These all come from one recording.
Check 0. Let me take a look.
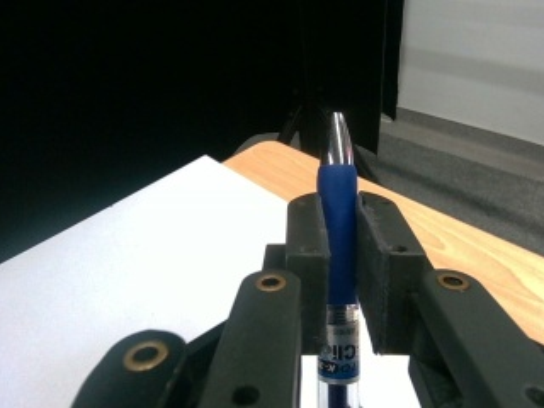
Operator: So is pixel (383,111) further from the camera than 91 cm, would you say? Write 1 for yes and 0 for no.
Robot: 1
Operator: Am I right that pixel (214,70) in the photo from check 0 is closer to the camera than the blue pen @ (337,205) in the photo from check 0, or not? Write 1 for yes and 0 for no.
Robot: 0
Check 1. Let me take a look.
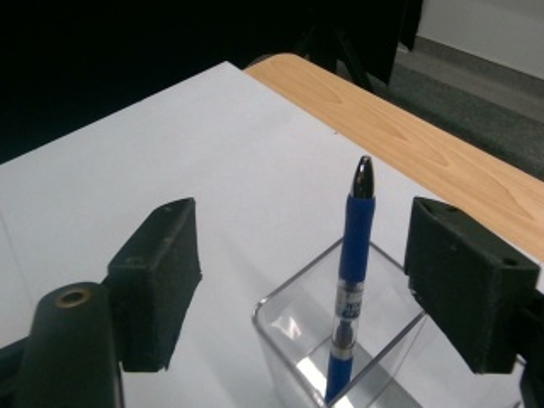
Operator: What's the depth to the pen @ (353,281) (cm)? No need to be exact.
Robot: 16 cm
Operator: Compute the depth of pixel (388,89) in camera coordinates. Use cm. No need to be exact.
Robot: 155 cm
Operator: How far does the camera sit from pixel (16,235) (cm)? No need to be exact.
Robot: 31 cm
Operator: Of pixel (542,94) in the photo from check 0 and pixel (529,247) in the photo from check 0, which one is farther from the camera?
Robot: Pixel (542,94) in the photo from check 0
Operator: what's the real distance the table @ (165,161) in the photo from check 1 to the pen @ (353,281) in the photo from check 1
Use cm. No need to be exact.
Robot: 26 cm
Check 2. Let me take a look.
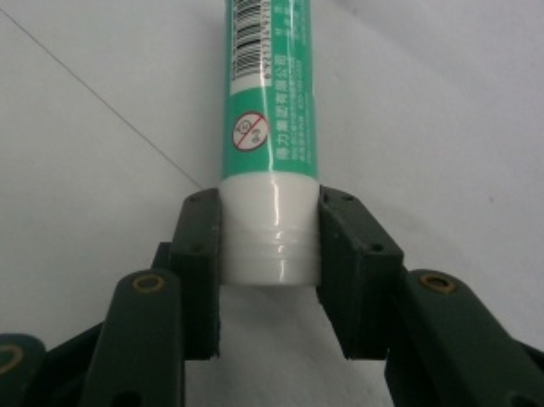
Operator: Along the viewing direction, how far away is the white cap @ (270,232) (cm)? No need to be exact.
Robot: 9 cm
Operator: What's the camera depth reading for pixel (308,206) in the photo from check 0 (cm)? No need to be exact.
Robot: 10 cm
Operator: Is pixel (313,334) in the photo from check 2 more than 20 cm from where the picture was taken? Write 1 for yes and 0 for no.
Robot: 0
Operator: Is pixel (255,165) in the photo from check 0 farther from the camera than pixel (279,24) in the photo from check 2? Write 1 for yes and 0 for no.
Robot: 1
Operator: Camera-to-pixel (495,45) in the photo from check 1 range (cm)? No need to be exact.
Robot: 144 cm
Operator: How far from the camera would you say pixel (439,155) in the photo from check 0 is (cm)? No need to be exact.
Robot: 151 cm
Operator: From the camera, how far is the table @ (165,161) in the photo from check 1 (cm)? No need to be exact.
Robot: 36 cm
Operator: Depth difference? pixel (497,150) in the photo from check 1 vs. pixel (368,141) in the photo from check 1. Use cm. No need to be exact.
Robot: 87 cm
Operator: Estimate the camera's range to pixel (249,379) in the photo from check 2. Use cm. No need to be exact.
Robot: 11 cm
